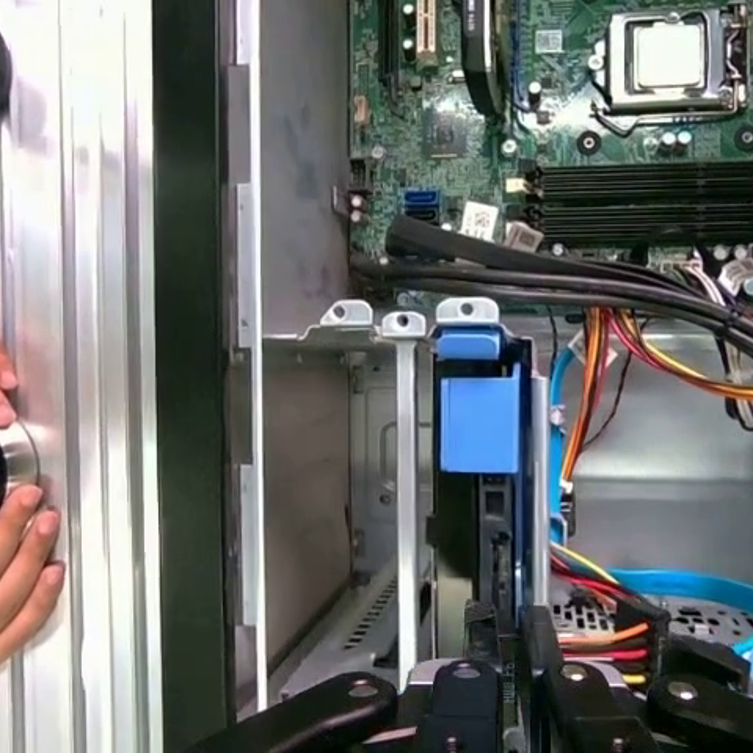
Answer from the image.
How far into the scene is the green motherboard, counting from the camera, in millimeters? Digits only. 317
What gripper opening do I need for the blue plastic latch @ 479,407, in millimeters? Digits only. 22
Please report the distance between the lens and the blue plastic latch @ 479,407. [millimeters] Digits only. 174
